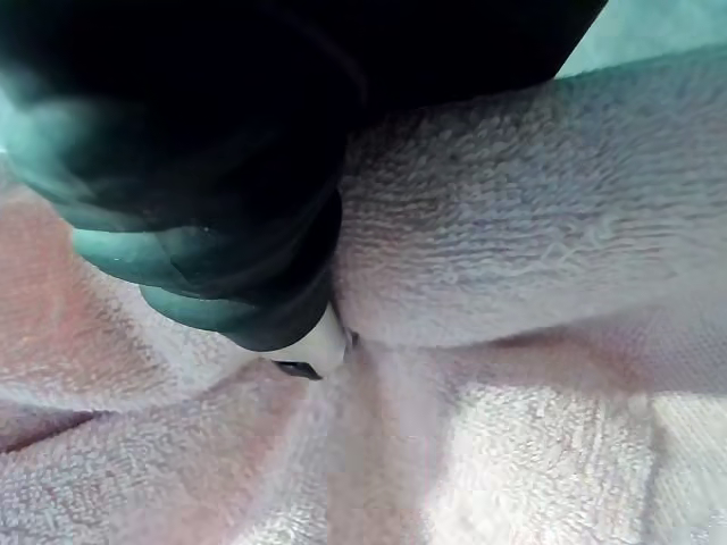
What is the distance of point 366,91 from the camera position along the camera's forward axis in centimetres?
6.7

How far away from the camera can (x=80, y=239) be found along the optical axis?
0.06 metres

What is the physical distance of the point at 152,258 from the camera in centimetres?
6.1

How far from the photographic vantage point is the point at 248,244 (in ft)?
0.21

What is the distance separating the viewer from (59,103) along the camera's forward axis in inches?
1.59

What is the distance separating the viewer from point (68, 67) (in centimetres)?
4.0

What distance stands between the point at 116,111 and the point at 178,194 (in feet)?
0.04

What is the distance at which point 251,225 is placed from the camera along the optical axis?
2.46 inches

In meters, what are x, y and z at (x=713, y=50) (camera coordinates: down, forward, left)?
(-0.056, 0.079, -0.085)

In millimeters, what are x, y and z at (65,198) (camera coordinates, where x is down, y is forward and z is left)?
(-13, 51, 44)

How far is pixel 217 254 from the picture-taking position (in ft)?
0.21

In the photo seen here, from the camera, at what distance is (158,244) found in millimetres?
58

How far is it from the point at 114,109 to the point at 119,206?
1.3cm

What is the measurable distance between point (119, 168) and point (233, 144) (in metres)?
0.02

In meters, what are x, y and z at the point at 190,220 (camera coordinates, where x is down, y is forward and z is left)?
(-0.010, 0.054, 0.026)
